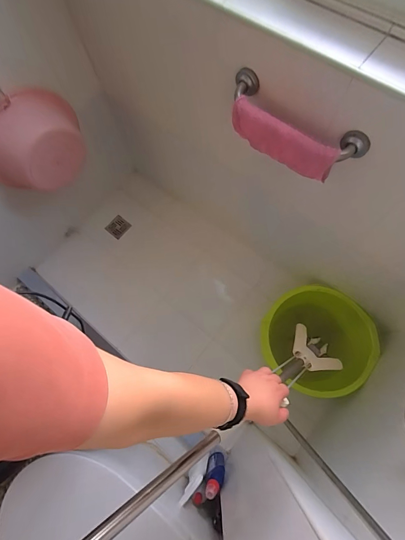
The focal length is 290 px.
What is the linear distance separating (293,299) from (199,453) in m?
0.89

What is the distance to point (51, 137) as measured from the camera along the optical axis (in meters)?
1.02

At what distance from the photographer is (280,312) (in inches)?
50.38

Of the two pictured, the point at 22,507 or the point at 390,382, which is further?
the point at 390,382

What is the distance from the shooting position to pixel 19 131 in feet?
3.28

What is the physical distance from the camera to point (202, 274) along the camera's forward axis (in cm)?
151.3

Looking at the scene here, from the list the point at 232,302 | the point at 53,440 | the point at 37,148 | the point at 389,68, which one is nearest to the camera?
the point at 53,440

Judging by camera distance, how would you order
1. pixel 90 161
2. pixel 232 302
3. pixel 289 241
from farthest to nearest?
pixel 90 161 → pixel 232 302 → pixel 289 241

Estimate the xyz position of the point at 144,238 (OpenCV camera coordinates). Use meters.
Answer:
(-0.318, -0.173, 1.600)

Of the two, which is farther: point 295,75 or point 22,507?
point 22,507

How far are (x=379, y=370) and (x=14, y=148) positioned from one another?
1.57 m

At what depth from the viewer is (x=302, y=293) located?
4.047ft

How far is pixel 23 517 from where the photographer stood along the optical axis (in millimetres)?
775

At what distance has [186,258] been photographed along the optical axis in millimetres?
1539

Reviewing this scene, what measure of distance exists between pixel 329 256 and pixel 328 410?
0.63 m

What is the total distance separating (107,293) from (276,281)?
32.63 inches

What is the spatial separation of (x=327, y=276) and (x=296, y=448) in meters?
0.70

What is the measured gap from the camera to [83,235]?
5.204ft

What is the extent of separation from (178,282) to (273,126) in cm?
100.7

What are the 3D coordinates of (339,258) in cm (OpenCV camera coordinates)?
(54.0, -4.5, 115.2)

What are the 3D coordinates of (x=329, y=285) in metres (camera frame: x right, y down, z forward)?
(0.532, 0.063, 1.228)

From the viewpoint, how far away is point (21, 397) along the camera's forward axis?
0.523 feet

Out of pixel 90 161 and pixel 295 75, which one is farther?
pixel 90 161
